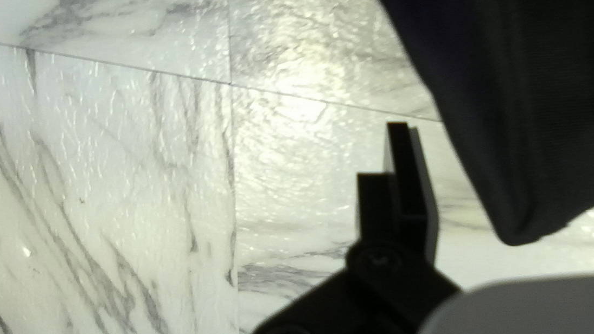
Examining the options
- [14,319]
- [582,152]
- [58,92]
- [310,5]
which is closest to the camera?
[582,152]

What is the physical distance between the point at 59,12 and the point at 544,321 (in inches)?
12.52

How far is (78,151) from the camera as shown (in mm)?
366

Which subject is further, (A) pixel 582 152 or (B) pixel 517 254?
(B) pixel 517 254

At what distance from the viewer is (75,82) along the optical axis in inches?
13.53

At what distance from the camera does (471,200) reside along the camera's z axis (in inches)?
10.97

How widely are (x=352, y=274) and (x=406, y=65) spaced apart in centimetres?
18.0

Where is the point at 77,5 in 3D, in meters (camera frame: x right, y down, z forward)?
(-0.117, -0.086, 0.320)

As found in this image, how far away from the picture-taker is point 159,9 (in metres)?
0.301

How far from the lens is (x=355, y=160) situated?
29.4 centimetres

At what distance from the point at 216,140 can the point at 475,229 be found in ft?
0.473

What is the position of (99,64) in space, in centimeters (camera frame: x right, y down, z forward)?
(-10.9, -5.7, 33.1)

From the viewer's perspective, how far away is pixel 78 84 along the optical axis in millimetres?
343

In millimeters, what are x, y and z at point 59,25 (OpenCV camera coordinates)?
(-130, -78, 330)

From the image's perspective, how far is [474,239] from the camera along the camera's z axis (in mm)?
287

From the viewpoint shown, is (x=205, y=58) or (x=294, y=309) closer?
(x=294, y=309)

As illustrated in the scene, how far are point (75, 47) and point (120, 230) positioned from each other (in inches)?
4.65

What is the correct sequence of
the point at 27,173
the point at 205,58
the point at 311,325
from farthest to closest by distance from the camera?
the point at 27,173 > the point at 205,58 > the point at 311,325

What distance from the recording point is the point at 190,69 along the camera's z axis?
310 millimetres

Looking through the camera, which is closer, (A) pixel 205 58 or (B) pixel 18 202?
(A) pixel 205 58

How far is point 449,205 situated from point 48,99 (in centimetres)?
24.1

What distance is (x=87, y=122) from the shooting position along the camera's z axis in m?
0.354

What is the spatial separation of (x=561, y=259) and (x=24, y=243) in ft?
1.149
